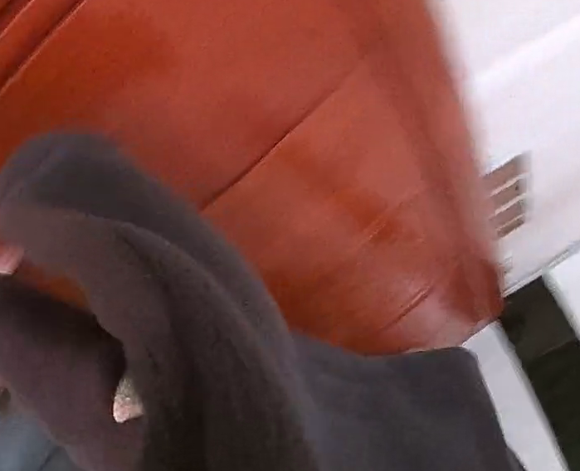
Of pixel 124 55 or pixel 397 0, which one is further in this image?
pixel 397 0

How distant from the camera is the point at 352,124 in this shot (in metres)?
0.599

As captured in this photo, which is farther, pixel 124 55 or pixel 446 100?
pixel 446 100

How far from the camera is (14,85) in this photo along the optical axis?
349mm

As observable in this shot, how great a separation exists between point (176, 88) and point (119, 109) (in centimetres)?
5.4

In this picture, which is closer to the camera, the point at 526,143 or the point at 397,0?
the point at 397,0

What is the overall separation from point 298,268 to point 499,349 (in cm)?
139.9

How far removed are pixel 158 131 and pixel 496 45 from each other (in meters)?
0.675

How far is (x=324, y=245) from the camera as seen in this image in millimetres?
753

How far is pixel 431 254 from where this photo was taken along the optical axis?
38.66 inches

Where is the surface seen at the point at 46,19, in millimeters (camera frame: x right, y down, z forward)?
(-173, -173, 330)

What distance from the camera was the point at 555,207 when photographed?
58.17 inches

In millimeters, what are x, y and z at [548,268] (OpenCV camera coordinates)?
(1044, 83, 1865)

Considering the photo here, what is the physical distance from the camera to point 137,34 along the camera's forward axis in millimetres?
380

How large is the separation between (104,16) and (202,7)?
0.272 feet

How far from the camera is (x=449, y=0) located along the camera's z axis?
71.4cm

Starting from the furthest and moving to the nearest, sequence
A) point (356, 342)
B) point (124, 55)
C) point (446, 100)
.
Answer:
point (356, 342) → point (446, 100) → point (124, 55)

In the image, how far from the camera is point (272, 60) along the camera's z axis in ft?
1.552

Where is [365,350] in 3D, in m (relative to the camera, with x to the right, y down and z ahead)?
(0.180, 0.264, 1.167)

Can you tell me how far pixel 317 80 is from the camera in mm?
522

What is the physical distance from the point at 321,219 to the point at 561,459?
4.998 ft

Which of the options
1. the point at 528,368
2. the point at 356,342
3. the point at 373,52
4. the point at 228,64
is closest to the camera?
the point at 228,64

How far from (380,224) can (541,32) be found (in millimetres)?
526
